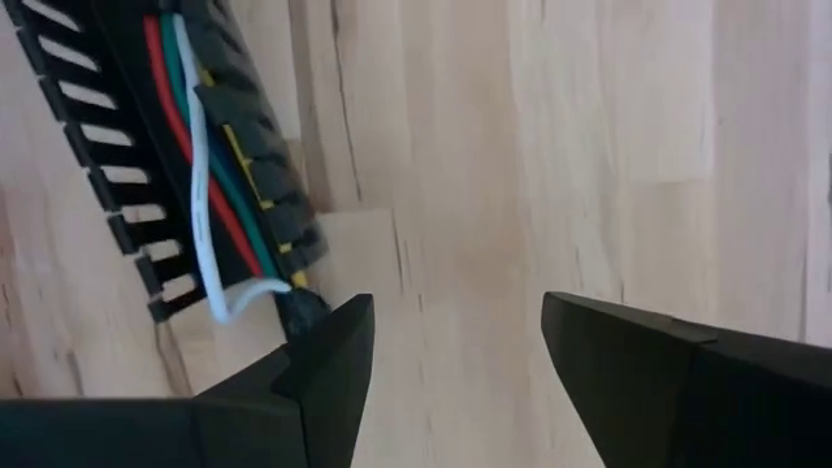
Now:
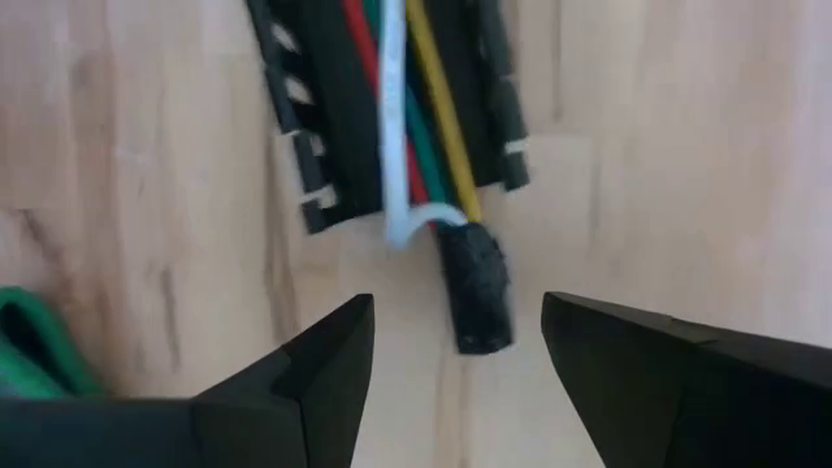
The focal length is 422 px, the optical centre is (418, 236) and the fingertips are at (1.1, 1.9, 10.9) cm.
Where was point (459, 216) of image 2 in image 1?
[285, 285]
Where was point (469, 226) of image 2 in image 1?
[295, 291]
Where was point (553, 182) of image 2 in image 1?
[363, 242]
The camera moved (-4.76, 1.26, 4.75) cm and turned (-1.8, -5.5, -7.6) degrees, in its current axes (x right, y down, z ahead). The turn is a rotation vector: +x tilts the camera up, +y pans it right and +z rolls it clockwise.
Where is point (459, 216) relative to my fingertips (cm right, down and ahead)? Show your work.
Match in image 1: (285, 285)
Lens distortion: small
Corrected for the turn = (285, 285) rotated by (1.8, 5.5, 7.6) degrees = (324, 256)
Shift in x = 324 - 459 = -135 px
Pixels from centre = 324 - 418 = -94 px
Depth = (focal length * move right - pixels from centre * move ahead) / shift = (422 * (-4.76) - (-94) * 4.75) / (-135) = (-2008.72 - (-446.5)) / (-135) = -1562.22 / (-135) = 11.6 cm
Right of the camera = (x - centre x) * depth / focal length = (459 - 418) * 11.6 / 422 = 1.1 cm
Down from the camera = (y - centre y) * depth / focal length = (216 - 236) * 11.6 / 422 = -0.5 cm
Offset = (right, down, depth) - fingertips = (1.1, -0.5, 11.6) - (1.1, 1.9, 10.9) = (0.0, -2.4, 0.7) cm
Would closing now pinch that exact spot? no
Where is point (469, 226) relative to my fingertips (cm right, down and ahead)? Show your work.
Match in image 1: (295, 291)
Lens distortion: small
Corrected for the turn = (295, 291) rotated by (1.8, 5.5, 7.6) degrees = (333, 263)
Shift in x = 333 - 469 = -136 px
Pixels from centre = 333 - 418 = -85 px
Depth = (focal length * move right - pixels from centre * move ahead) / shift = (422 * (-4.76) - (-85) * 4.75) / (-136) = (-2008.72 - (-403.75)) / (-136) = -1604.97 / (-136) = 11.8 cm
Right of the camera = (x - centre x) * depth / focal length = (469 - 418) * 11.8 / 422 = 1.4 cm
Down from the camera = (y - centre y) * depth / focal length = (226 - 236) * 11.8 / 422 = -0.3 cm
Offset = (right, down, depth) - fingertips = (1.4, -0.3, 11.8) - (1.1, 1.9, 10.9) = (0.3, -2.2, 0.9) cm
Would closing now pinch that exact spot? no
